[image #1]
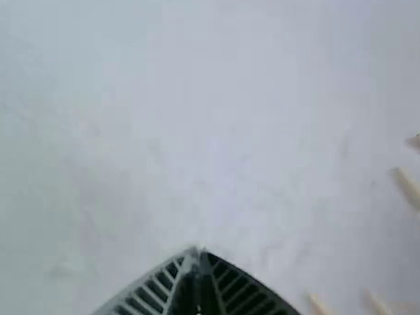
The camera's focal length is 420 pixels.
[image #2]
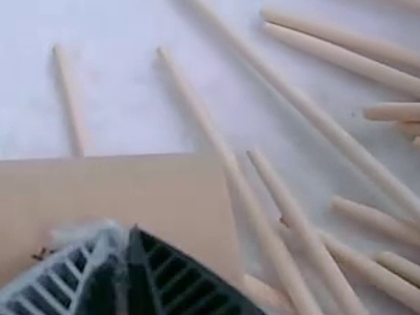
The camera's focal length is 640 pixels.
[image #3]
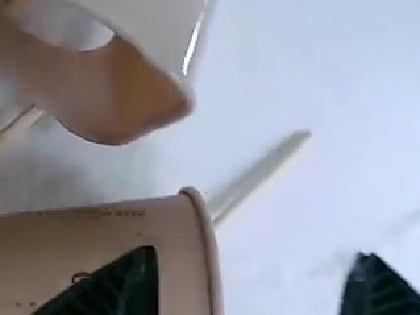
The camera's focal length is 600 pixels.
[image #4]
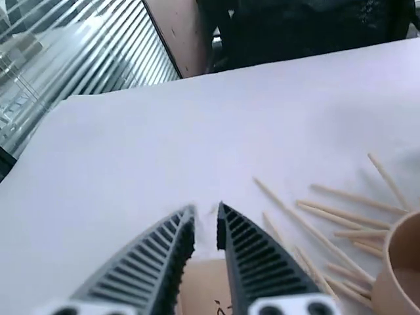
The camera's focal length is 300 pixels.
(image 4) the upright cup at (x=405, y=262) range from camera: 22.1 centimeters
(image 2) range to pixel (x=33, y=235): 12.3 centimeters
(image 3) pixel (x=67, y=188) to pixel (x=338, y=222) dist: 13.4 centimeters
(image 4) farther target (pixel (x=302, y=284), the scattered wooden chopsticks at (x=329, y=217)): the scattered wooden chopsticks at (x=329, y=217)
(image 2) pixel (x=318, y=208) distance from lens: 17.3 centimeters
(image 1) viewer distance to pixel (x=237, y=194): 20.2 centimeters
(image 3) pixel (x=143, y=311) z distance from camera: 12.3 centimeters
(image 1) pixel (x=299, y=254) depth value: 19.4 centimeters
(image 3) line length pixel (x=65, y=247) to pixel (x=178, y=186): 9.6 centimeters
